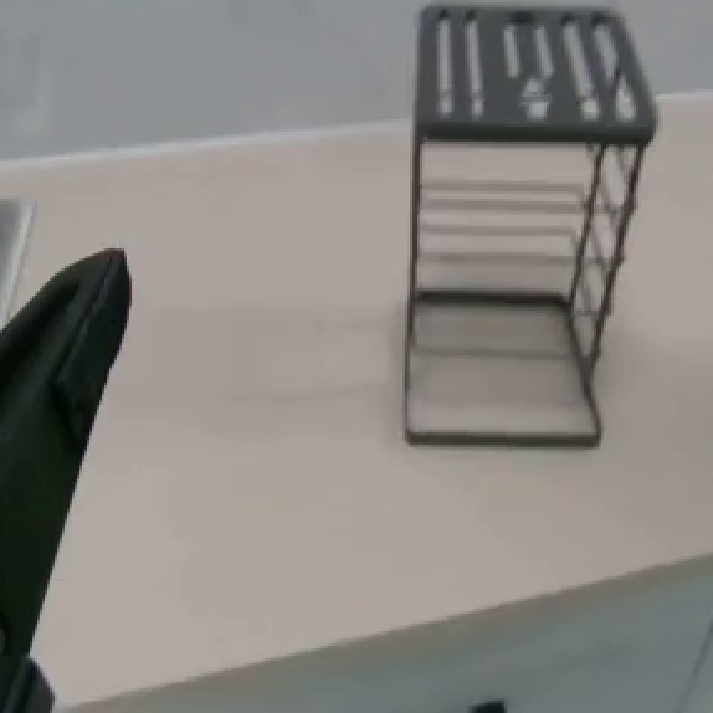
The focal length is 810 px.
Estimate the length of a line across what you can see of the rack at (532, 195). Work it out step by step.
Actual size ~ 24.5 cm
Edge pixels: (522, 442), (540, 8)
Size in pixels = sqrt((540 - 522)**2 + (442 - 8)**2) = 434 px
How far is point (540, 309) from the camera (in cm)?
57.5
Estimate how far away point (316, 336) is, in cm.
54.7
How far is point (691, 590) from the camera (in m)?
0.446
